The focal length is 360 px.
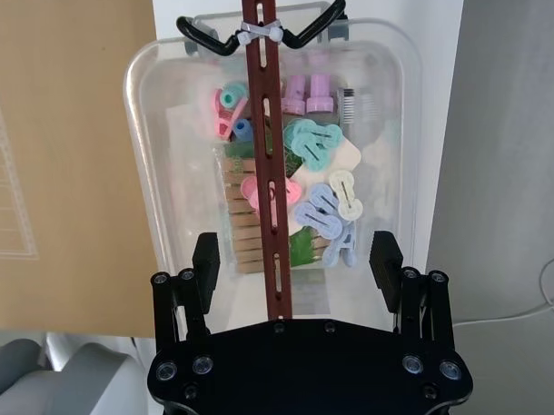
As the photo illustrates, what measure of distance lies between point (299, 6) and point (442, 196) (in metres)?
0.918

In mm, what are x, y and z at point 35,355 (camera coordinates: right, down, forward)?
(-422, 259, 609)

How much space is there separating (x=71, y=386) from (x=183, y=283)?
524 mm

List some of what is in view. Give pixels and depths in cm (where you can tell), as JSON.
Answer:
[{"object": "basket", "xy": [142, 170]}, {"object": "brown bar", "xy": [271, 170], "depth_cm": 21.6}]

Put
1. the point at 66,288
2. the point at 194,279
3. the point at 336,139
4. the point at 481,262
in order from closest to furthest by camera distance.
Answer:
the point at 194,279
the point at 336,139
the point at 66,288
the point at 481,262

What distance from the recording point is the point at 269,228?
0.748 feet

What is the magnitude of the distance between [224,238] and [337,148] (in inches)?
6.12

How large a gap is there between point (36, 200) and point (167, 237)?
1.026 feet

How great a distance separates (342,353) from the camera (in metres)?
0.113

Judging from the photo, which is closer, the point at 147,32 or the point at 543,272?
the point at 147,32

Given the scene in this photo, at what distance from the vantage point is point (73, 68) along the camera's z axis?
411 millimetres

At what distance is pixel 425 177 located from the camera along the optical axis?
38.0cm

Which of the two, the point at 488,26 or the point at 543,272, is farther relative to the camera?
the point at 543,272

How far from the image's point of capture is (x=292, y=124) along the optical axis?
13.22 inches

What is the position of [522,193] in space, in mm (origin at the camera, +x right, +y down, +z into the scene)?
(744, -41, 1083)

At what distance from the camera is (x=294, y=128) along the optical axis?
1.095ft

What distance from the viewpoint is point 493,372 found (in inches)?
52.19

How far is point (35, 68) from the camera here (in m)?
0.414
